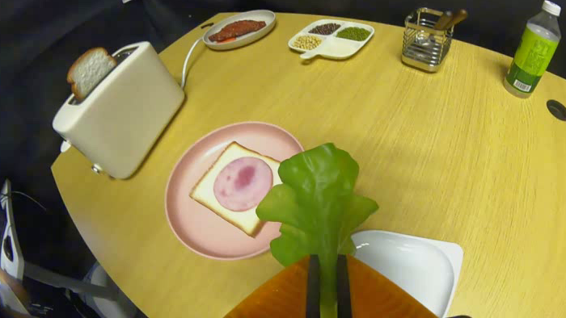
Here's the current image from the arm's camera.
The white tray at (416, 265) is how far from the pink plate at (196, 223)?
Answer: 265 mm
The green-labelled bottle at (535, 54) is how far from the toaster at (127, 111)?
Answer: 643 mm
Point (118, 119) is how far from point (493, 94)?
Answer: 606 mm
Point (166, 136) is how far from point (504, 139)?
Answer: 547 mm
